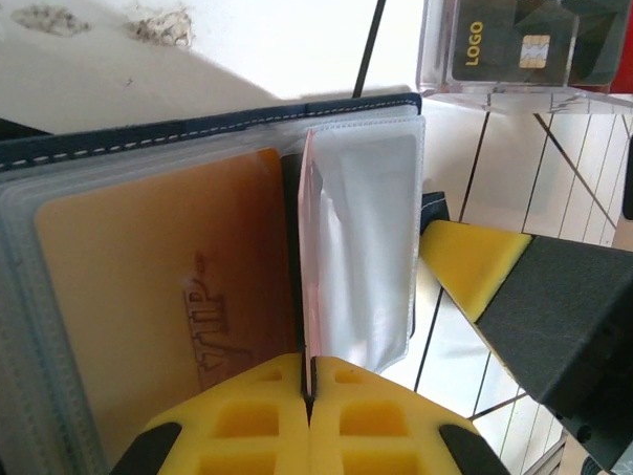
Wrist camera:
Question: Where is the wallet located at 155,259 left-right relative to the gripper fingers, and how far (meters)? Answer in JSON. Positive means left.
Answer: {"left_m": 0.031}

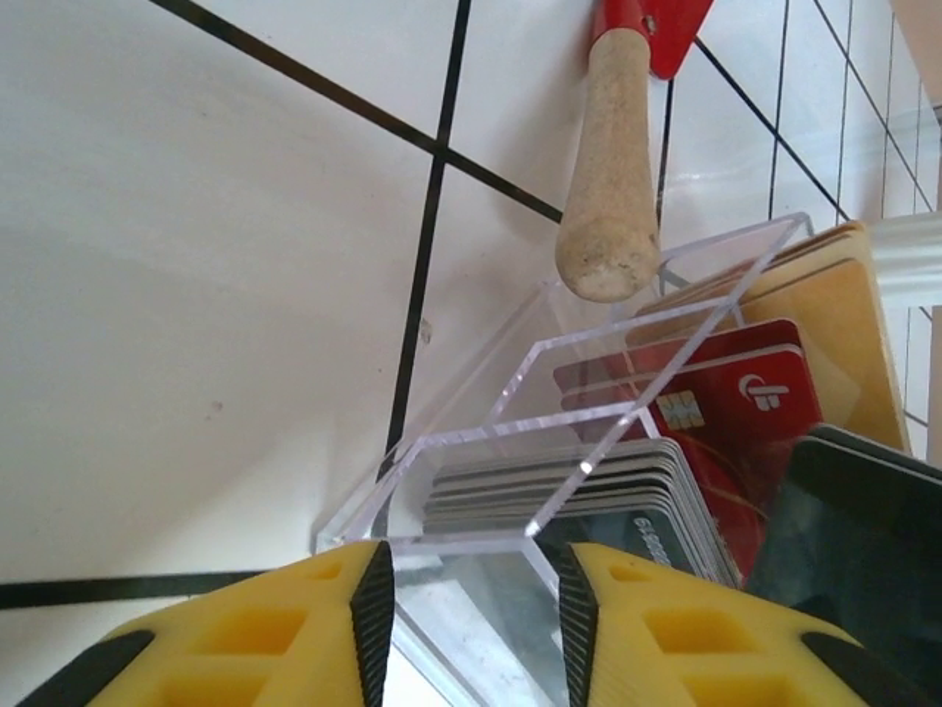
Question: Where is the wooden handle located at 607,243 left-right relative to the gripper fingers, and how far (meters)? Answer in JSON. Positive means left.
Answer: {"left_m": -0.027}

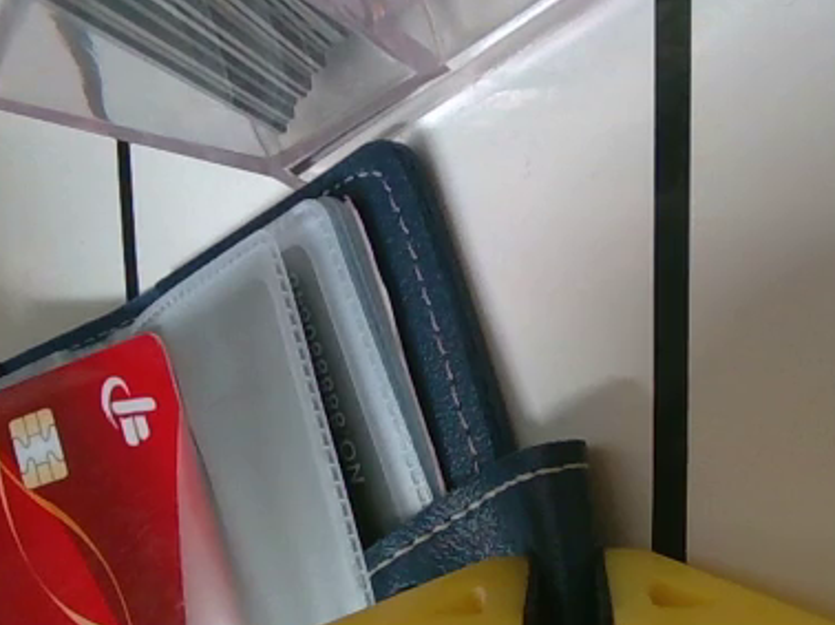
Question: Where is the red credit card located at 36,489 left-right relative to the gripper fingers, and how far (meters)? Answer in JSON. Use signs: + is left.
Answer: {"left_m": 0.080}

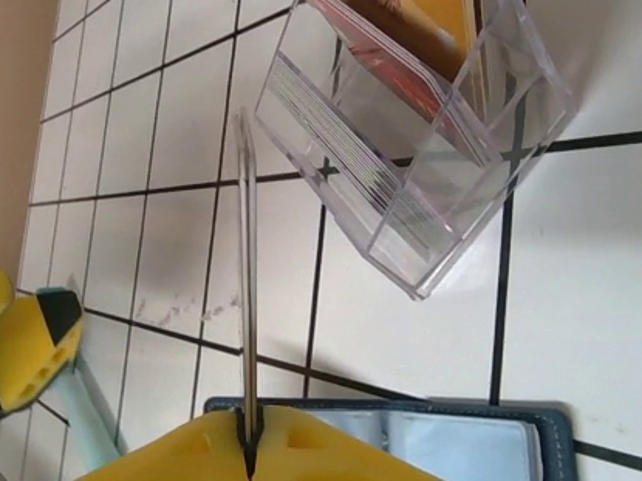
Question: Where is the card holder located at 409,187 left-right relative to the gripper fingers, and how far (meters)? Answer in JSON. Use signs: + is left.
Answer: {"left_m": -0.054}

